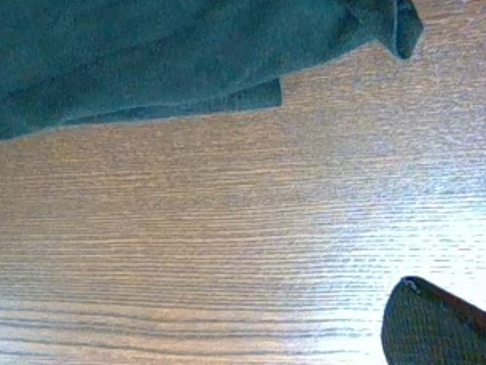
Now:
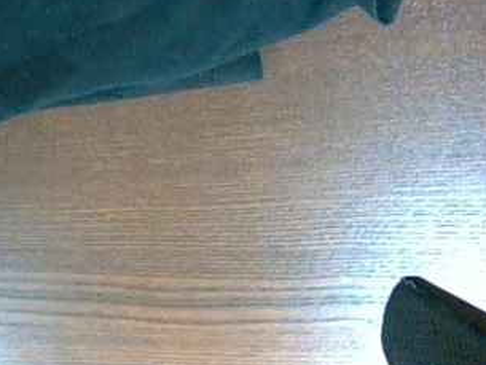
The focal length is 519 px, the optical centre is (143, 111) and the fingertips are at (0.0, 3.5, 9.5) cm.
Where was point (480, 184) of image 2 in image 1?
[473, 220]
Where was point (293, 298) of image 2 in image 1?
[293, 330]
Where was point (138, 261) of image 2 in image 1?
[141, 292]
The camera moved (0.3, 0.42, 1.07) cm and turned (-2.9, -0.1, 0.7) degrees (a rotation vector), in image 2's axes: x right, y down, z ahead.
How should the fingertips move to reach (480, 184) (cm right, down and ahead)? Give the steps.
In image 1: (473, 220)
Lens distortion: small
Corrected for the turn = (473, 220) rotated by (2.9, 0.1, -0.7) degrees = (472, 189)
Shift in x = 472 - 480 = -8 px, too small to triangulate
Depth by eye ≈ 23.9 cm
Right of the camera ≈ 15.7 cm
Down from the camera ≈ 3.4 cm
Offset = (right, down, depth) - fingertips = (15.7, 3.4, 23.9) - (0.0, 3.5, 9.5) = (15.7, -0.1, 14.4) cm
Would the fingertips close on that exact spot? no
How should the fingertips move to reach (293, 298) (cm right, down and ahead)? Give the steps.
In image 1: (293, 330)
Lens distortion: small
Corrected for the turn = (293, 330) rotated by (2.9, 0.1, -0.7) degrees = (293, 298)
Shift in x = 293 - 293 = 0 px, too small to triangulate
Depth by eye ≈ 26.9 cm
Right of the camera = (x - centre x) * depth / focal length = (293 - 143) * 26.9 / 519 = 7.8 cm
Down from the camera = (y - centre y) * depth / focal length = (298 - 111) * 26.9 / 519 = 9.7 cm
Offset = (right, down, depth) - fingertips = (7.8, 9.7, 26.9) - (0.0, 3.5, 9.5) = (7.8, 6.2, 17.4) cm
Would the fingertips close on that exact spot? no
